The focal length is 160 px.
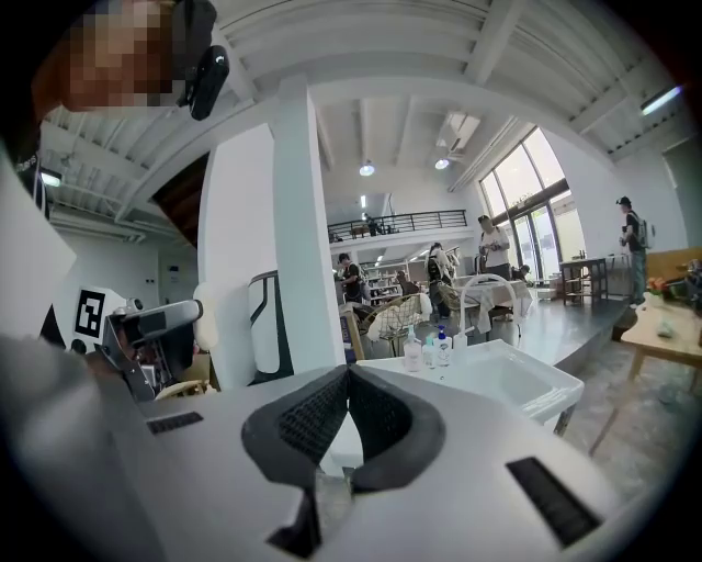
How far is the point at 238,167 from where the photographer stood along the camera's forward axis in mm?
1319

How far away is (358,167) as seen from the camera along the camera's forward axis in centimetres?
584.5

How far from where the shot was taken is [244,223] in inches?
56.77

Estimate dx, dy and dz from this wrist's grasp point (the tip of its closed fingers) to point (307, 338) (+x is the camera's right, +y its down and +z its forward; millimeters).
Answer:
(-179, 184, 573)

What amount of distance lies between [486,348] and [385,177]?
708.8 cm

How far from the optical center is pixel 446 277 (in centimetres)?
272.6

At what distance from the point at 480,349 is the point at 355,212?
655.0 cm

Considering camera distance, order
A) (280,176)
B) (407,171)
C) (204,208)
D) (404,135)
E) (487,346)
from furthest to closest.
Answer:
(407,171)
(404,135)
(204,208)
(280,176)
(487,346)

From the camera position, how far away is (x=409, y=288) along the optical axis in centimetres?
348.2

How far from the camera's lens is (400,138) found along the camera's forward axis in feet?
14.56

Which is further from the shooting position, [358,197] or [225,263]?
[358,197]

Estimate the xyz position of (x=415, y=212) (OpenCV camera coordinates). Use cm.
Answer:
(258.7, -286.8, 610.9)

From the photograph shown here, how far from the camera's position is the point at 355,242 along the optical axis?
6.25 meters

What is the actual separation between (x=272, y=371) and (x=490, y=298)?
207.9cm

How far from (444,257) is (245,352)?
3.22m

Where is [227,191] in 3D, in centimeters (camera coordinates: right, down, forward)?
(-113.7, -85.0, 120.0)

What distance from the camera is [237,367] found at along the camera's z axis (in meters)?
1.11

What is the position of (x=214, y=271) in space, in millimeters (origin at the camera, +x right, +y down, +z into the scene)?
(-1044, -91, 1053)

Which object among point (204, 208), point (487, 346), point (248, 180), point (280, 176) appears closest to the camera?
point (487, 346)

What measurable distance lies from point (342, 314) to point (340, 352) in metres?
0.39

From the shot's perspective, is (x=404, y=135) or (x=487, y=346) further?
(x=404, y=135)

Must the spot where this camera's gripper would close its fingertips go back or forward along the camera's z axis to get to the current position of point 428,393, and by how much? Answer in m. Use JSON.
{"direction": "back", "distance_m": 0.039}

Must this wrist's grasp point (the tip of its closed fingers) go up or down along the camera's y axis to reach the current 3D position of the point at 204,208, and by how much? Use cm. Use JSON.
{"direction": "up", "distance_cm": 64.9}

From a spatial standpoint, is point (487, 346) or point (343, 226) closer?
point (487, 346)

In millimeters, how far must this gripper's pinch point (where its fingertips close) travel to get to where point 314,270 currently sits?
599

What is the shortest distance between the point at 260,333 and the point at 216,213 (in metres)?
1.05

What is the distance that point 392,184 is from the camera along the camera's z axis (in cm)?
598.3
